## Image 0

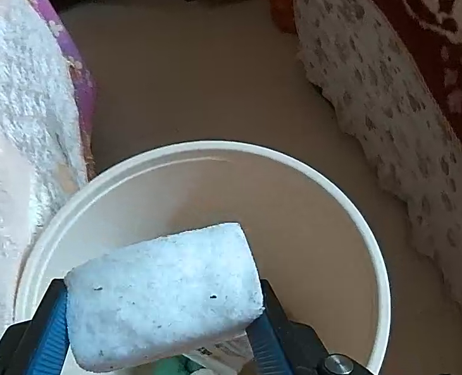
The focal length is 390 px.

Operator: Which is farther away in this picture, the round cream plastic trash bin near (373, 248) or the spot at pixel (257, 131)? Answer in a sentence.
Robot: My answer is the spot at pixel (257, 131).
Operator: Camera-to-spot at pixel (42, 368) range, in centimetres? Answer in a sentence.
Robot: It's 7.6cm away.
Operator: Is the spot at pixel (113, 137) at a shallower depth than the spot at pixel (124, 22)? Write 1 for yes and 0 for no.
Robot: 1
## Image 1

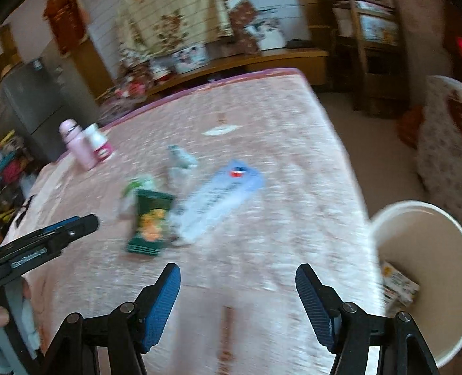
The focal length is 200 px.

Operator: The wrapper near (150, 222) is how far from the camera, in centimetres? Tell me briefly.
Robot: About 19.9cm.
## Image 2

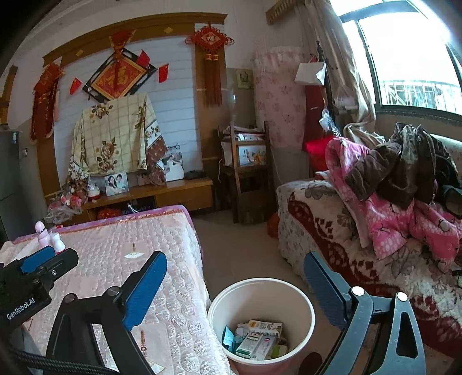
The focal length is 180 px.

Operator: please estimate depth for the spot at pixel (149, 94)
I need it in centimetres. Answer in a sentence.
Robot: The spot at pixel (149, 94) sits about 144.6cm away.
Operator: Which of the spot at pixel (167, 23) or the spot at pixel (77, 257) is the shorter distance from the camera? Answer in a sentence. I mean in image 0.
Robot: That would be the spot at pixel (77, 257).
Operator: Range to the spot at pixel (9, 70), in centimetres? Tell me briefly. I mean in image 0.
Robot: 37.2cm, roughly.
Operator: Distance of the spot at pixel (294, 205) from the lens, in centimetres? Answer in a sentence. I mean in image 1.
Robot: The camera is 20.2cm from the spot at pixel (294, 205).
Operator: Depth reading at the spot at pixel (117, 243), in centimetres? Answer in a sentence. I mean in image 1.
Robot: The spot at pixel (117, 243) sits about 23.8cm away.
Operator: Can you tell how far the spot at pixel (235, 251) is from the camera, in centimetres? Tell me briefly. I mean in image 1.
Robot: Roughly 18.2cm.
